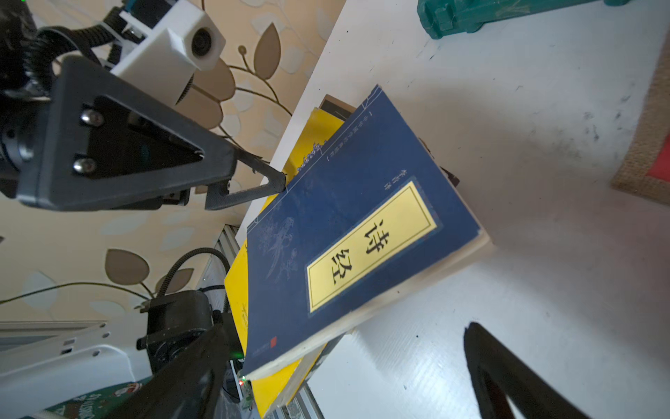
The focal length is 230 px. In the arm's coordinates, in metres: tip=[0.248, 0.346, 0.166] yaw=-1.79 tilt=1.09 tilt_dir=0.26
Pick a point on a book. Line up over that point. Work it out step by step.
Book: at (368, 229)
Spot straight below the gripper: (462, 332)
Error right in the image ≈ 0.000 m
Error up in the image ≈ 0.050 m
Image right, in the arm's axes = (cos(yaw), sin(yaw)) = (cos(-1.79), sin(-1.79)) = (-0.217, -0.976)
Image up, in the arm's axes = (-sin(yaw), cos(yaw)) = (0.976, -0.217)
Move = error right · image right + error up · image up = 0.000 · (-0.217, -0.976) + 0.050 · (0.976, -0.217) = (0.049, -0.011) m
Target = tip + move = (0.248, 0.346) + (0.049, -0.011) = (0.297, 0.335) m
Length of the move = √(0.049² + (-0.011)²) = 0.050 m
Already lined up (within 0.02 m)? 0.050 ≥ 0.02, so no
